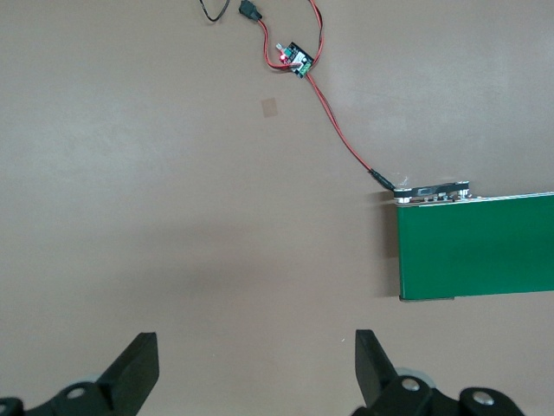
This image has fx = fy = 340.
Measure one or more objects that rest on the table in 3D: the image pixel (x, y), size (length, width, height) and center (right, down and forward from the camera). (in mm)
small circuit board: [454, 191]; [122, 28, 63]; [243, -25, 534] mm

